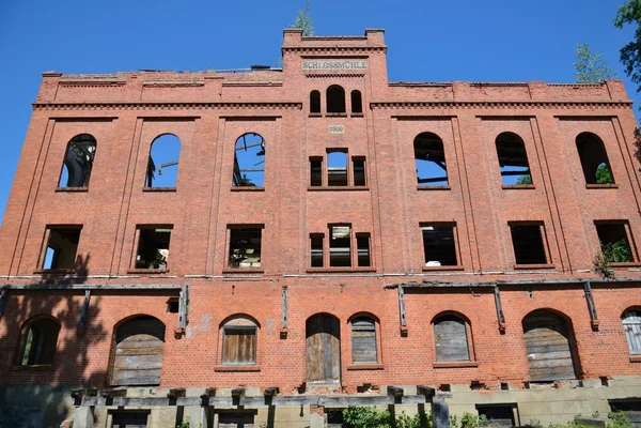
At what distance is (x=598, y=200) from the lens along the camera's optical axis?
58.0ft

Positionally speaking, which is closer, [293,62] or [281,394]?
[281,394]

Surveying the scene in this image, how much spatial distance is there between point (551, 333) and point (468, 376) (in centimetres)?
372

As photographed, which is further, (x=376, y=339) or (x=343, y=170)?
(x=343, y=170)

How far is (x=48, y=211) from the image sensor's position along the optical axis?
678 inches

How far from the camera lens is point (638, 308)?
1617 centimetres

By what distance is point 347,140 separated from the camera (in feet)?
61.0

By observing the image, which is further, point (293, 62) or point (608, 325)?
point (293, 62)

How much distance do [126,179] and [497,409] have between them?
16.6m

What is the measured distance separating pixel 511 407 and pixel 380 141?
36.6ft

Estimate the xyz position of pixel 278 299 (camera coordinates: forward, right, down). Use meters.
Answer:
(15.97, -1.58, 3.17)

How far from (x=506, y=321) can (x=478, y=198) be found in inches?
194

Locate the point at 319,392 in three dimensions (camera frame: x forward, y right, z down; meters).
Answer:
(14.97, -0.02, 6.23)

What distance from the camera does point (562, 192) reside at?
17641 millimetres

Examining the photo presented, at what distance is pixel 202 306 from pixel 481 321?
33.8ft

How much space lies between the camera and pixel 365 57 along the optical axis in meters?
20.0

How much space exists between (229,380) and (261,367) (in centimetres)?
118

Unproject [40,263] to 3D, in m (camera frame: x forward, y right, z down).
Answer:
(16.50, -10.82, 1.92)

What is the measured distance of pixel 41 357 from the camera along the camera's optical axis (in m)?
18.8

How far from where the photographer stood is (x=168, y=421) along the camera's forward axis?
46.7 feet

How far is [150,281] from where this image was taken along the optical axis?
16.2 meters
